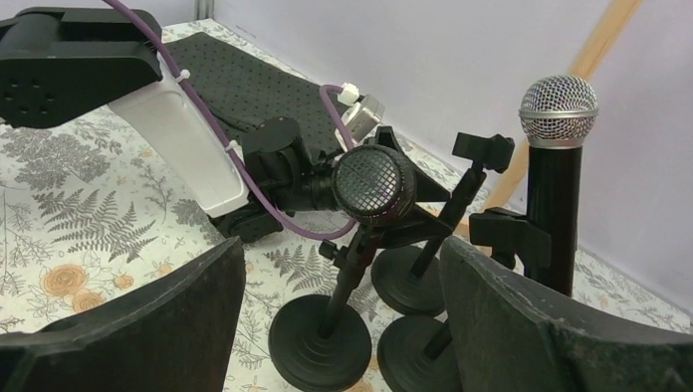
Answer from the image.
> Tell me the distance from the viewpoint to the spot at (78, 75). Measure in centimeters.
31.7 cm
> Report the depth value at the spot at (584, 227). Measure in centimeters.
73.6 cm
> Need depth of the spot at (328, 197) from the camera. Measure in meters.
0.482 m
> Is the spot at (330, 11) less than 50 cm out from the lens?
no
